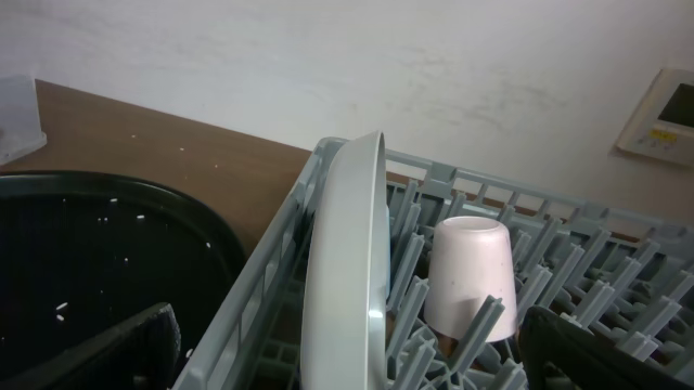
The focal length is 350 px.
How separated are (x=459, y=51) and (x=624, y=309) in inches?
15.77

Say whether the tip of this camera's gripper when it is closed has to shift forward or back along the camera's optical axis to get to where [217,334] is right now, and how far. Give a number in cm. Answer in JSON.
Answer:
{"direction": "forward", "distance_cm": 7.2}

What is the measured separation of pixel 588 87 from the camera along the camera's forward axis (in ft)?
1.723

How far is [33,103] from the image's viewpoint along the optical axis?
429mm

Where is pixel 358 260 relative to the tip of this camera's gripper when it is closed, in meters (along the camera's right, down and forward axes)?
(0.004, -0.015, 0.010)

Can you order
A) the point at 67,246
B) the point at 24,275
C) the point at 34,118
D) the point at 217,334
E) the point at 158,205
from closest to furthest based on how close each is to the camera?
the point at 217,334, the point at 24,275, the point at 67,246, the point at 158,205, the point at 34,118

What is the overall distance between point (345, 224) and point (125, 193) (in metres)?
0.384

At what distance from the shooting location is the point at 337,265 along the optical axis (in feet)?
0.344

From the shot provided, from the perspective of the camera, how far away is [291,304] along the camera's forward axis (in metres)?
0.306

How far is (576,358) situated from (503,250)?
0.710 ft

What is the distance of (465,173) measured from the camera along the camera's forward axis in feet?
1.397

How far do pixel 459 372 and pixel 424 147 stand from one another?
15.97 inches

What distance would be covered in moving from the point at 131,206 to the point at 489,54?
0.528 meters

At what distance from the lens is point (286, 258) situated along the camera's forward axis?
282 mm

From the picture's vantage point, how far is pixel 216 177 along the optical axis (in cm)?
49.6

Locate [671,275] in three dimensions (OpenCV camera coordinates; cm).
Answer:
(36.8, 9.2, 39.2)

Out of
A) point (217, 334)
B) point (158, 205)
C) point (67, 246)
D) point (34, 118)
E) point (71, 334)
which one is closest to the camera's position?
point (217, 334)

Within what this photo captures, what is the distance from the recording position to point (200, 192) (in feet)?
1.490

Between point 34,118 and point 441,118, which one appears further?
point 441,118

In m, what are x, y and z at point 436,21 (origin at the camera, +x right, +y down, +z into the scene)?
(0.138, -0.258, 0.521)

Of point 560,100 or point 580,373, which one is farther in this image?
point 560,100

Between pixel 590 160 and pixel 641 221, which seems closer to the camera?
pixel 641 221

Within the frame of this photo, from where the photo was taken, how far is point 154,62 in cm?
61.7

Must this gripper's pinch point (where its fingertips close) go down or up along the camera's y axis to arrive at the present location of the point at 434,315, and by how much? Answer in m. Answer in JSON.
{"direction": "down", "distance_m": 0.066}

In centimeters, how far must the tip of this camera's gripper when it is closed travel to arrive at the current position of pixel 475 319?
19.4

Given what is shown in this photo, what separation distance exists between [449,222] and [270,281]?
15.4cm

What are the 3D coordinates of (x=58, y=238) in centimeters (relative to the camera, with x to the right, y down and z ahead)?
(-26.9, 4.2, 32.8)
